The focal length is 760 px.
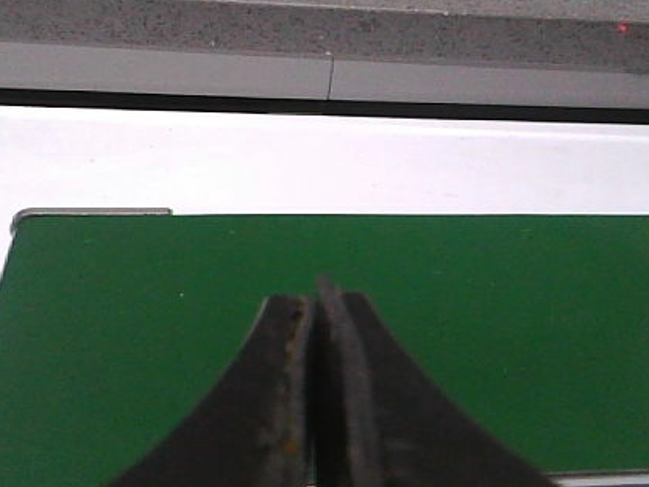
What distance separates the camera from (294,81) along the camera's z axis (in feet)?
1.897

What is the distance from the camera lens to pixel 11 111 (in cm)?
55.9

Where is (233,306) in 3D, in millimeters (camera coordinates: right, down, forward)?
(-43, 29, 364)

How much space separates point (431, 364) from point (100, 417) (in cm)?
14.3

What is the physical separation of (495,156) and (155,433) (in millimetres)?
356

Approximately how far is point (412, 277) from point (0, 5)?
0.341 metres

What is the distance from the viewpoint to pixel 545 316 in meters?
0.377

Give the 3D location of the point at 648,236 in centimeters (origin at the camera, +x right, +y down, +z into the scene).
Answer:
(17.6, -0.4, 42.4)

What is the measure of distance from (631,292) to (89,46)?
391mm

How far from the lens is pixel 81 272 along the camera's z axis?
37.0cm

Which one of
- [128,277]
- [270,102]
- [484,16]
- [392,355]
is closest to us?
[392,355]

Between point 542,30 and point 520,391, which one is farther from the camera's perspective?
point 542,30

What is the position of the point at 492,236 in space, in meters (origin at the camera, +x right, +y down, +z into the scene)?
(0.090, -0.004, 0.413)

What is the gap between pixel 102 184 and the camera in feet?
1.683

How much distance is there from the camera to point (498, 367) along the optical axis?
1.158 feet

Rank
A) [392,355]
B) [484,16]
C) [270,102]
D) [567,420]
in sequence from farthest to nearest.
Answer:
[270,102]
[484,16]
[567,420]
[392,355]

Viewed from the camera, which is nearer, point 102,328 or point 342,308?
point 342,308

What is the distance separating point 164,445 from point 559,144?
0.562m

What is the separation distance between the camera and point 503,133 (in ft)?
1.961

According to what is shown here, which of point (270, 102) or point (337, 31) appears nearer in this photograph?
point (337, 31)

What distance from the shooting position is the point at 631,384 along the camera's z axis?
0.353 m

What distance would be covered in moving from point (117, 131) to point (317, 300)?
0.455 metres

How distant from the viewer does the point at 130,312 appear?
356mm
